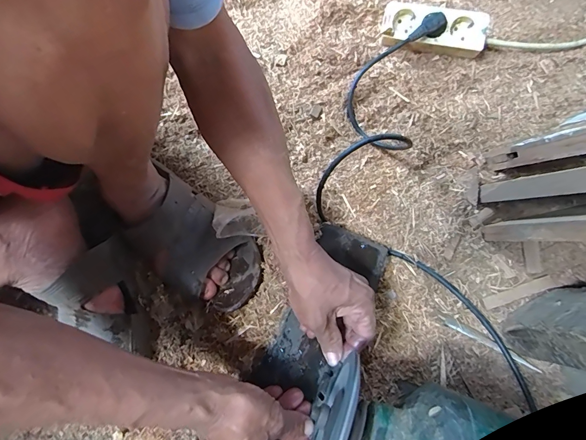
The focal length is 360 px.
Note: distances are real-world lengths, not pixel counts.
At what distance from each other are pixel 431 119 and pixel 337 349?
1.274 ft

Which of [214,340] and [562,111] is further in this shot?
[562,111]

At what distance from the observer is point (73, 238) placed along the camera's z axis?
0.43 metres

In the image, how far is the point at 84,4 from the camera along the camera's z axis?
0.502 feet

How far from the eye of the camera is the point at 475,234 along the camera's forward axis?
1.647ft

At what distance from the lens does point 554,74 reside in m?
0.59

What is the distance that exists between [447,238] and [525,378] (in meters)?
0.19

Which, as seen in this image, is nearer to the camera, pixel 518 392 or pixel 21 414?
pixel 21 414

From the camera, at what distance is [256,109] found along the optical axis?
346 mm

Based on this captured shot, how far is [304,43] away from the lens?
60.1cm

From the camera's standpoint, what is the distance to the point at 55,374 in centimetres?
25.9

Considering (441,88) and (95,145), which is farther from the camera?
(441,88)

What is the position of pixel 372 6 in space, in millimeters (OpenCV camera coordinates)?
(131, -352, 595)

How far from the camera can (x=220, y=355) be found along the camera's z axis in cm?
44.1

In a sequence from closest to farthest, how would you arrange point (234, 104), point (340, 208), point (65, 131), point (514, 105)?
point (65, 131)
point (234, 104)
point (340, 208)
point (514, 105)

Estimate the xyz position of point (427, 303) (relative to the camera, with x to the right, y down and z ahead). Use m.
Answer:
(0.178, 0.111, 0.477)

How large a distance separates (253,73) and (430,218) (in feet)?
1.05

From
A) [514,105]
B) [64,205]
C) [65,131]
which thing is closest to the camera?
[65,131]

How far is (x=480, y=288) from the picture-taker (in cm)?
48.8

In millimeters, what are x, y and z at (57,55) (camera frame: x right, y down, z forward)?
(-113, -79, 173)

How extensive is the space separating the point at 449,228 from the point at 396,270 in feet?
0.32

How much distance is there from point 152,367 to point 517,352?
43.3 centimetres

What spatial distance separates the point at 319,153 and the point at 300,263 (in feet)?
0.80
